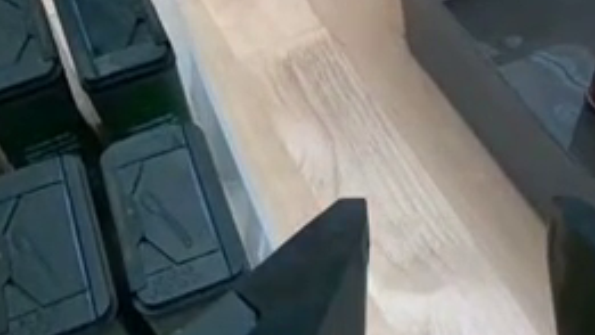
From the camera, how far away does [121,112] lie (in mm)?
254

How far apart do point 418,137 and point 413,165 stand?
14mm

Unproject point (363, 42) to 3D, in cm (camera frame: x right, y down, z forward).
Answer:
(3.3, -6.2, 35.6)

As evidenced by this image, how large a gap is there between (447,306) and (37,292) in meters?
0.146

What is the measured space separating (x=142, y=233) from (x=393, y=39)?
0.189 metres

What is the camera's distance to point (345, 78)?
34.4 centimetres

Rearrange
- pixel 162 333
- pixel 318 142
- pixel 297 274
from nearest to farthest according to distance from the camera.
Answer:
pixel 297 274
pixel 162 333
pixel 318 142

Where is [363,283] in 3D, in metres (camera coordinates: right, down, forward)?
(0.009, 0.014, 0.093)

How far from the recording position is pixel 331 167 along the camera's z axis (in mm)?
318

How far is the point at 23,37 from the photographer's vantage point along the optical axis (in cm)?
25.4

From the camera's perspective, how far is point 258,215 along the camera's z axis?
288mm

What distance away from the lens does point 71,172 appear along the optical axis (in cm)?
22.2

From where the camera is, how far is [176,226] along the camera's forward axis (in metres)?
0.208

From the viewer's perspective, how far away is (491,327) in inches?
10.69

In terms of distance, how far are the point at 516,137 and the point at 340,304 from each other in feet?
0.719

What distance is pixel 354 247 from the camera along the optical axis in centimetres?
8.7

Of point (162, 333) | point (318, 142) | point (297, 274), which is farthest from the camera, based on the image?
point (318, 142)

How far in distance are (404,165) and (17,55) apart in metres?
0.156

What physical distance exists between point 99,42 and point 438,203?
14.6 centimetres

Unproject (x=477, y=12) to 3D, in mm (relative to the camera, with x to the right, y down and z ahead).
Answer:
(91, -78, 359)

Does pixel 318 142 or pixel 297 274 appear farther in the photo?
pixel 318 142

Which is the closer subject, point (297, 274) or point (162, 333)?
point (297, 274)
